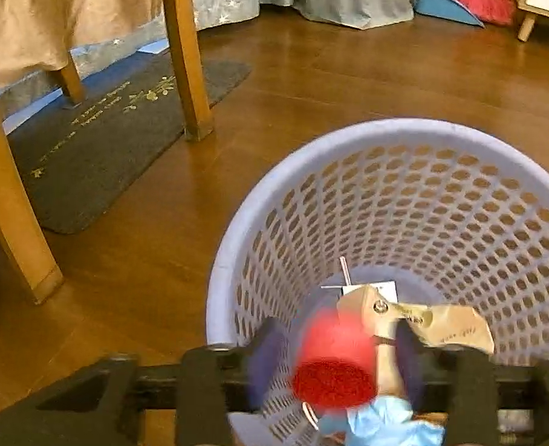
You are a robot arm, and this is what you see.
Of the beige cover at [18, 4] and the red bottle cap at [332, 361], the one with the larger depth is the beige cover.
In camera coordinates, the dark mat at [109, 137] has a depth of 79.0 centimetres.
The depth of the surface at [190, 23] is 62.9 centimetres.
